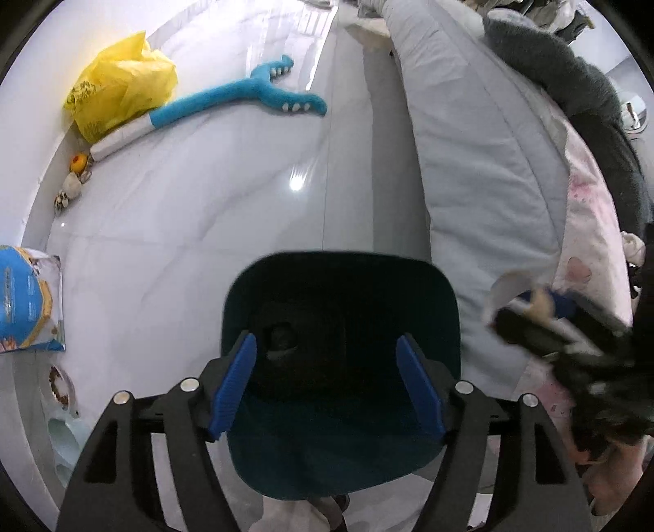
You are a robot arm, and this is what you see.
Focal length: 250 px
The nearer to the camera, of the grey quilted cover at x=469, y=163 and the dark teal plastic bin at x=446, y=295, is the dark teal plastic bin.
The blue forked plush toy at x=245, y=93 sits 51.0 cm from the camera.
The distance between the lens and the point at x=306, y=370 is 41.4 cm.
